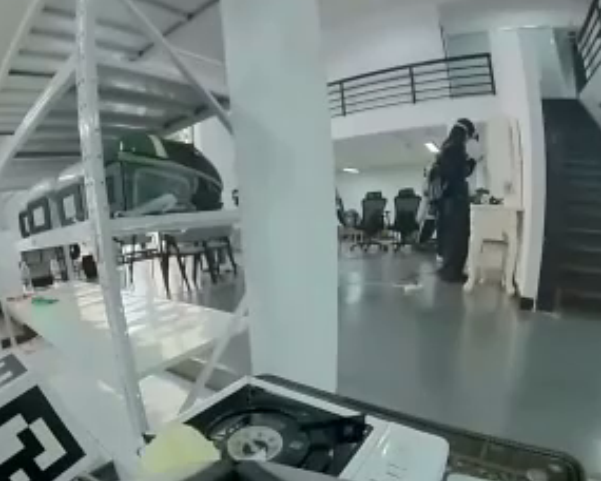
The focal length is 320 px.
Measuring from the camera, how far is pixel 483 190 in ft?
10.955

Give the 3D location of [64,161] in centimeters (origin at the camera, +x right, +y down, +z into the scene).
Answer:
(-121.0, -47.5, 141.7)

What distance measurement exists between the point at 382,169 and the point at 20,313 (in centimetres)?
553.4

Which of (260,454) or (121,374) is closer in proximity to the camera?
(260,454)

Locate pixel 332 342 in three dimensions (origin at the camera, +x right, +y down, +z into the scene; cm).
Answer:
(12.2, 36.4, 111.8)

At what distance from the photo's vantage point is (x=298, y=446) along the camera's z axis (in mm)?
324

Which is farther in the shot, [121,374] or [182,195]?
[182,195]

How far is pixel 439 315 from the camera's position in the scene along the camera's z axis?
2.398 meters

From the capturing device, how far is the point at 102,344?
952mm

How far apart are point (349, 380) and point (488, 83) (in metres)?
5.828

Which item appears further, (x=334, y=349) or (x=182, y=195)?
(x=334, y=349)

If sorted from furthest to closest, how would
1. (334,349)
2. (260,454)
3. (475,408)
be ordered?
1. (475,408)
2. (334,349)
3. (260,454)

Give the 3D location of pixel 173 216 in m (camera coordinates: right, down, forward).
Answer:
(-0.345, -0.076, 0.842)

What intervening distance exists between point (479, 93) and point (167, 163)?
6.032 meters

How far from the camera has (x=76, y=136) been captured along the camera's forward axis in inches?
45.25

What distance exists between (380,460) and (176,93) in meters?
1.141

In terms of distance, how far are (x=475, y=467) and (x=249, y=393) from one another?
1.180 feet

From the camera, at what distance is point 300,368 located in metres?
1.015

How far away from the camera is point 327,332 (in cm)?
109.5

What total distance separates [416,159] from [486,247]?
284.5 centimetres

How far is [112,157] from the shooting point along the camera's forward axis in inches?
30.64

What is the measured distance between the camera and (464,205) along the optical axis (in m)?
3.129

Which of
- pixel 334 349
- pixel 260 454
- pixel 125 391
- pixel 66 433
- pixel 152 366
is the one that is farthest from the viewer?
pixel 334 349
